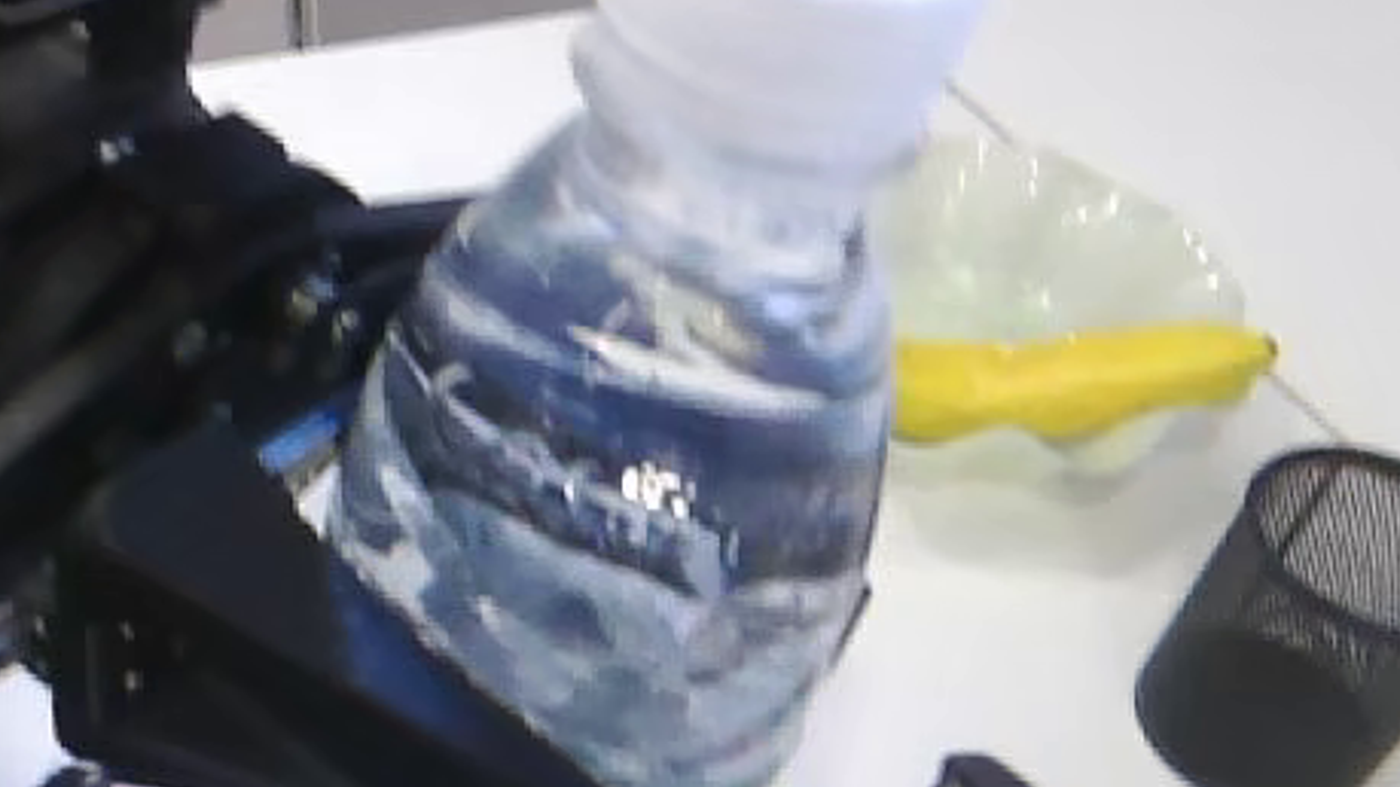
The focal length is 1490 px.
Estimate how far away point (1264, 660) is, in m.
0.475
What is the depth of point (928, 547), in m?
0.594
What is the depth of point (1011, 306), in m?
0.707
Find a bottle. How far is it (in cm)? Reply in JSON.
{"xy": [620, 456], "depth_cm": 18.7}
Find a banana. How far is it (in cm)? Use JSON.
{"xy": [1075, 379], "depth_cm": 59.7}
